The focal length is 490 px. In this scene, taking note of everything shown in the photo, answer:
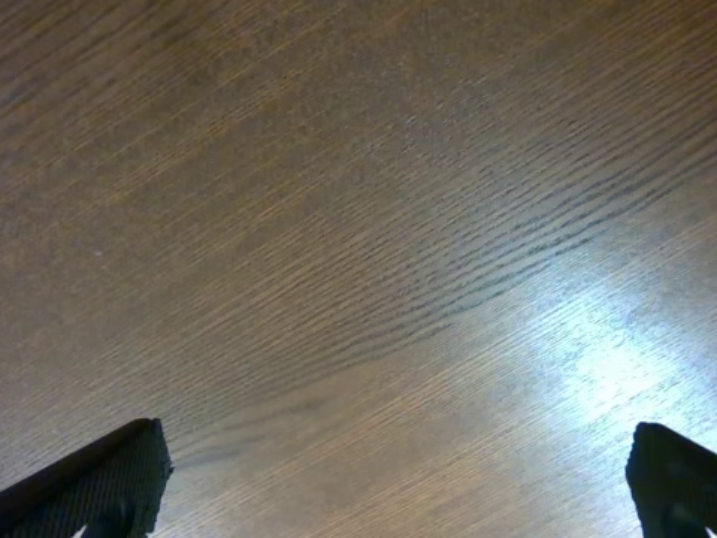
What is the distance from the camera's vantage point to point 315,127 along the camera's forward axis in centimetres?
20.9

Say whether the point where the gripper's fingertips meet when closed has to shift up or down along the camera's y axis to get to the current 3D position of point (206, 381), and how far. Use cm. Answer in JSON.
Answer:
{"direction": "down", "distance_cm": 2.1}

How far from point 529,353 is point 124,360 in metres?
0.202

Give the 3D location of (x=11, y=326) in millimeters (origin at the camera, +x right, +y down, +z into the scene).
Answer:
(-158, 26, 231)

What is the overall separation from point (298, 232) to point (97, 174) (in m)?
0.086

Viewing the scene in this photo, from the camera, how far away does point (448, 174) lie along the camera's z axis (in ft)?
0.716

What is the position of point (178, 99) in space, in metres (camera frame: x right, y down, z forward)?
(-0.073, -0.069, 0.203)

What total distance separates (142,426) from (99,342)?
0.167m

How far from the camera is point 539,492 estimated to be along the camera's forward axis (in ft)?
0.926

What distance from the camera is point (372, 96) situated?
0.676ft

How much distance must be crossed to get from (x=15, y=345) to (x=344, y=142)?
0.586ft

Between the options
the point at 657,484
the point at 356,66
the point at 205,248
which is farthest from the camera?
the point at 205,248

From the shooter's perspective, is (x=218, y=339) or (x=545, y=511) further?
(x=545, y=511)

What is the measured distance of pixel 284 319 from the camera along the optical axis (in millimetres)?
237

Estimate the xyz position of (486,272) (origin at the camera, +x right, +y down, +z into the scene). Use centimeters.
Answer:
(6.3, 0.2, 23.5)

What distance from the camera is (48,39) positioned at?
0.637 feet

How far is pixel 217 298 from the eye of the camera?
232mm

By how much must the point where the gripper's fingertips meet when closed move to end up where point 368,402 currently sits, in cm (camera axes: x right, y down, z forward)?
(-0.1, 3.6, 16.0)

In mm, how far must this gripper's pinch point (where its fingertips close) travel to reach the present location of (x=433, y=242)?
145

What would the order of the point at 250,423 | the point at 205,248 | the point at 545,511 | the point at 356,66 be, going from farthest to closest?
the point at 545,511 > the point at 250,423 > the point at 205,248 > the point at 356,66

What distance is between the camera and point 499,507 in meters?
0.284

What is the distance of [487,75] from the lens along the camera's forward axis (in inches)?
8.09

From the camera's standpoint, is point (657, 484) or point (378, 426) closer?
point (657, 484)

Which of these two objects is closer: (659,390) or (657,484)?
(657,484)

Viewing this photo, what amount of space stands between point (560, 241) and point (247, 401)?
0.176 meters

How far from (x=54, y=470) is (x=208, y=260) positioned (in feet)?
0.517

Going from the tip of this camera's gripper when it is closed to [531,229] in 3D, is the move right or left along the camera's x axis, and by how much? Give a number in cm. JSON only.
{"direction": "right", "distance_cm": 7.7}
